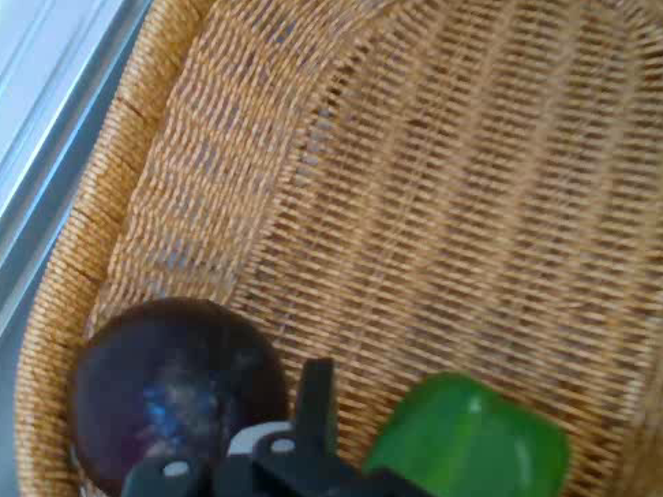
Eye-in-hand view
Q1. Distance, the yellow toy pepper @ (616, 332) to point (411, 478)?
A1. I can't spot any yellow toy pepper.

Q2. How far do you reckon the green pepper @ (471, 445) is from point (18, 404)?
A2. 167 mm

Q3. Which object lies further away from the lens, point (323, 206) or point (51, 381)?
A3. point (323, 206)

